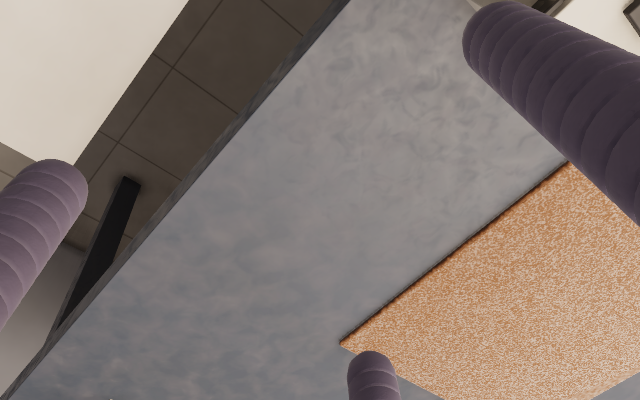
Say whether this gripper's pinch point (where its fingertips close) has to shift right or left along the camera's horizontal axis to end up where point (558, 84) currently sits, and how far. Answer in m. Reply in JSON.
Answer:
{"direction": "right", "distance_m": 0.039}

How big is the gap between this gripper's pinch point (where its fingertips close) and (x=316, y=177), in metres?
0.55

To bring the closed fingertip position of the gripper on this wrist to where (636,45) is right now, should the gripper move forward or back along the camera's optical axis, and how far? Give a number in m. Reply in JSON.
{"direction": "forward", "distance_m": 0.283}

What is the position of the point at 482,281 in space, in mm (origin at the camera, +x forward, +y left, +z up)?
(833, -279, -140)

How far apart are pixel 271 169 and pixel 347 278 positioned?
24.8 cm

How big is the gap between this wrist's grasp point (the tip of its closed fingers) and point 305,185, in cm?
56.0

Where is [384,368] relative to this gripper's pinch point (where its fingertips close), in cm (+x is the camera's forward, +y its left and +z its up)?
(2.0, -2.5, -5.3)

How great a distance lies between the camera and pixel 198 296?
0.81 metres

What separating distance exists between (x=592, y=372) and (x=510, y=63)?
1.15 metres

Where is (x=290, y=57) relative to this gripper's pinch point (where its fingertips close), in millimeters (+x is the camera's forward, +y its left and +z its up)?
(488, 34, 188)

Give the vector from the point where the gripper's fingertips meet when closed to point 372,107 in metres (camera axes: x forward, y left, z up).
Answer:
(0.499, -0.073, 0.125)

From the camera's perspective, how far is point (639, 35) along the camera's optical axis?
0.41 m

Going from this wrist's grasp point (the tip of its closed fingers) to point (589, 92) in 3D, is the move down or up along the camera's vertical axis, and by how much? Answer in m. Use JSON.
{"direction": "up", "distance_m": 0.018}

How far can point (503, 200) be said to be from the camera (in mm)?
751

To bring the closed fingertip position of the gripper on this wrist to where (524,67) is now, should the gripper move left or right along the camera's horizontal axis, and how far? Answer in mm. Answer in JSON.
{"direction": "right", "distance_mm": 38}

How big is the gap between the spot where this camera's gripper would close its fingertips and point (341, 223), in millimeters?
607

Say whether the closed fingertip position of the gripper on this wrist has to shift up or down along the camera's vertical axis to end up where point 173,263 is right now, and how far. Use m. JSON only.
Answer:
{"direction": "down", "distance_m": 0.096}

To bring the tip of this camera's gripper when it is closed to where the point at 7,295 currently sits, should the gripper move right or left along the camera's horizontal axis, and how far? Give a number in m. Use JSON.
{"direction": "left", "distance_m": 0.055}

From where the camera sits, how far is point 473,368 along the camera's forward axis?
975 mm

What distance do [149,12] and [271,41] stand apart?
0.56 meters
